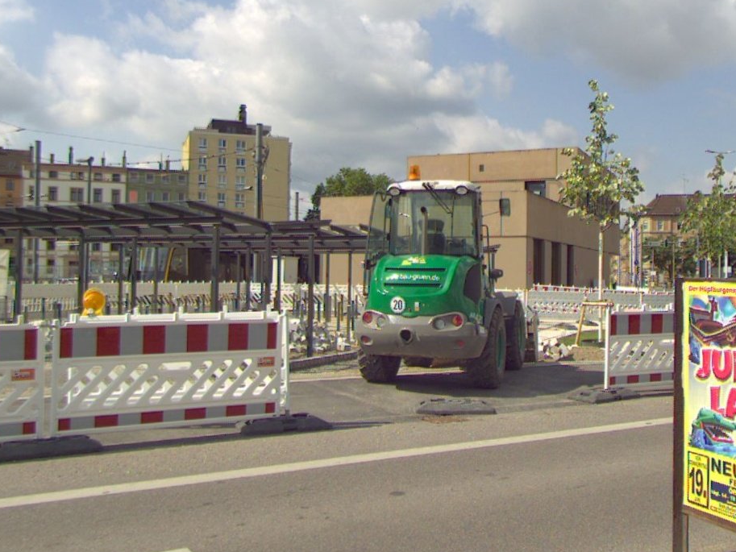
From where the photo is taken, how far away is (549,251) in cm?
3558

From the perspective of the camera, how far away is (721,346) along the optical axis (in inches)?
114

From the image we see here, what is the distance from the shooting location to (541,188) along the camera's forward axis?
39.1 m

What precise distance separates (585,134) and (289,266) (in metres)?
15.5

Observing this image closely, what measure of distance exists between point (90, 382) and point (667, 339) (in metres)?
8.64

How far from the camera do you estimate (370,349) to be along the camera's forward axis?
1064cm

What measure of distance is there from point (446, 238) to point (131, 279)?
56.0ft

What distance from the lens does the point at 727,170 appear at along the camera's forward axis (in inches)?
1314

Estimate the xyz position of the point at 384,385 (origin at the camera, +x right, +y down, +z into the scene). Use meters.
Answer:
(0.22, 1.33, 10.07)

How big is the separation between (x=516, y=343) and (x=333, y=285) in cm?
1756

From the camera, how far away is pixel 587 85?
60.3 feet

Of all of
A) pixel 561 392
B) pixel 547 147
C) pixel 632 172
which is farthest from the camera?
pixel 547 147

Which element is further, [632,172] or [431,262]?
[632,172]

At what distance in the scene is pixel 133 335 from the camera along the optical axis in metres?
7.19

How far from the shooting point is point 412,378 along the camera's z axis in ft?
35.3

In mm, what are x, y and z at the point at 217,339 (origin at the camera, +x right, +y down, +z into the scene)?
(-1423, 574, 7580)

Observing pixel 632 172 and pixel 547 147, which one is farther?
pixel 547 147

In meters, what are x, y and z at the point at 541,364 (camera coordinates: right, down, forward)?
(2.72, 1.33, 12.39)

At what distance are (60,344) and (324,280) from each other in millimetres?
23040

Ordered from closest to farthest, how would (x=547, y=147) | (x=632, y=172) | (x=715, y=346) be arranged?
(x=715, y=346) → (x=632, y=172) → (x=547, y=147)

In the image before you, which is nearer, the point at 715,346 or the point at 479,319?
the point at 715,346

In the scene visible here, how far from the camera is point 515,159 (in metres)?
39.6

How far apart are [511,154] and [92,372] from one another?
30572 millimetres
